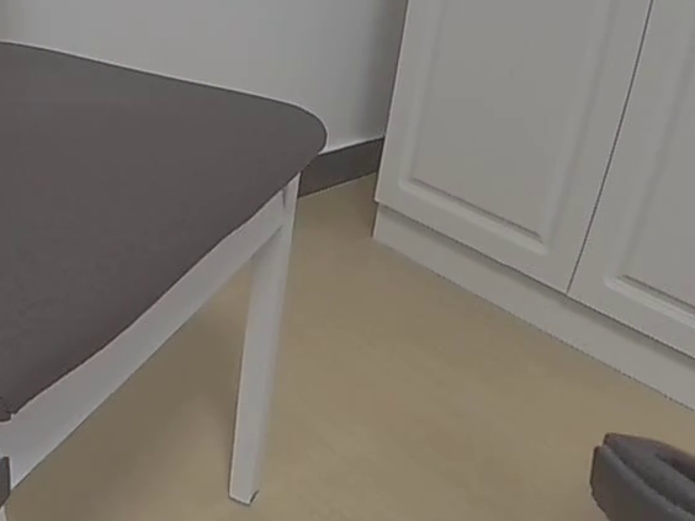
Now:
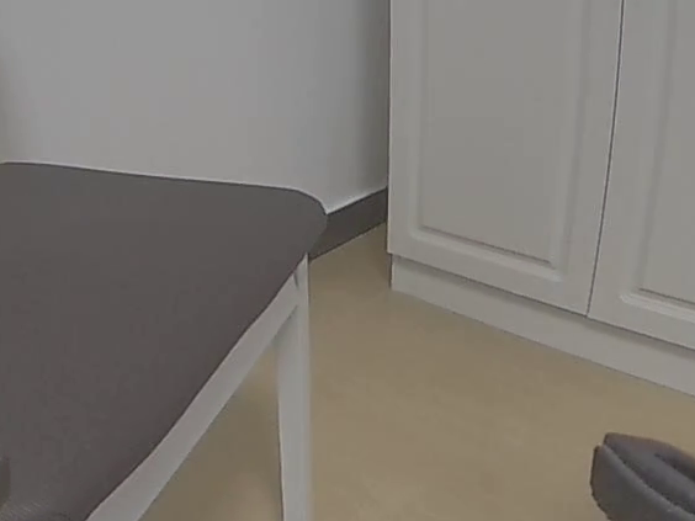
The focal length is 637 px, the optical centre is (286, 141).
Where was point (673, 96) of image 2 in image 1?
[691, 86]
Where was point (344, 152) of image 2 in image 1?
[346, 92]
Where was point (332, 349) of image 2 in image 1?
[304, 288]
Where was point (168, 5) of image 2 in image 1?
out of view
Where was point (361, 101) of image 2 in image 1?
[370, 45]
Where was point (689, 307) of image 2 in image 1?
[670, 302]
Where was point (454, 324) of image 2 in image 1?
[429, 282]
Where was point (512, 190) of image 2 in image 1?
[510, 155]
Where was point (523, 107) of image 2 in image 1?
[535, 73]
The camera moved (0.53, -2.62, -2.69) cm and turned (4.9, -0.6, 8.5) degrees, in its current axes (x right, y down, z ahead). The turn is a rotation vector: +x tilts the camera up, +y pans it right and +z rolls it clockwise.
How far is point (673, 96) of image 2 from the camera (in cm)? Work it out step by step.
In image 1: (691, 86)
Lens distortion: too large to triangulate
Depth ≈ 78.3 cm
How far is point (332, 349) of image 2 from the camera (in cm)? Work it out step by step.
In image 1: (304, 288)
Lens distortion: small
With the camera's turn undone = (304, 288) rotated by (-4.9, 0.6, -8.5) degrees = (337, 342)
Parallax in y = 342 − 349 = -7 px, too small to triangulate
Depth ≈ 104.6 cm
